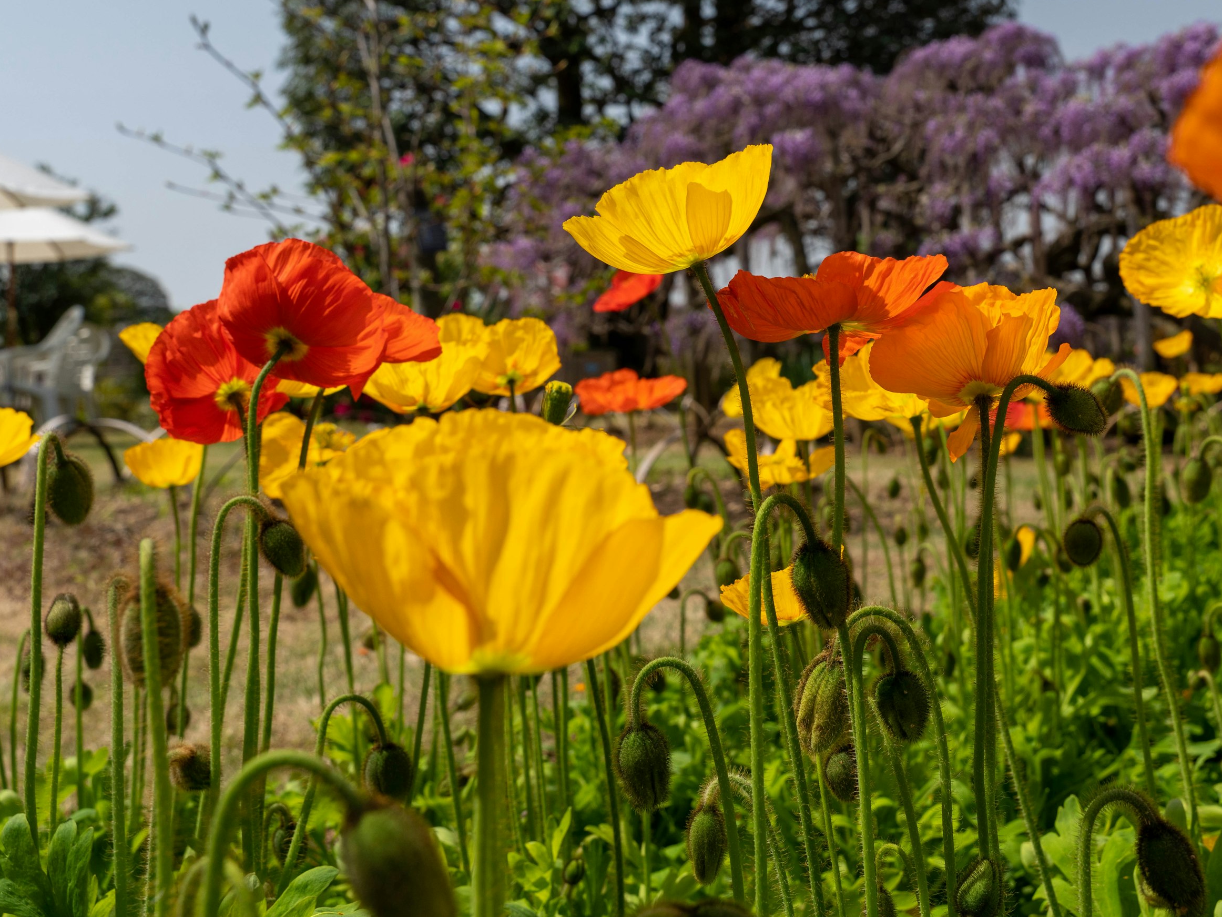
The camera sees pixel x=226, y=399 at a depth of 0.61 m.
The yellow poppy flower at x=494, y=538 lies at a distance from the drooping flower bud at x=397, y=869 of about 0.07 m.
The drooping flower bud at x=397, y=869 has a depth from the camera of 0.29 m.
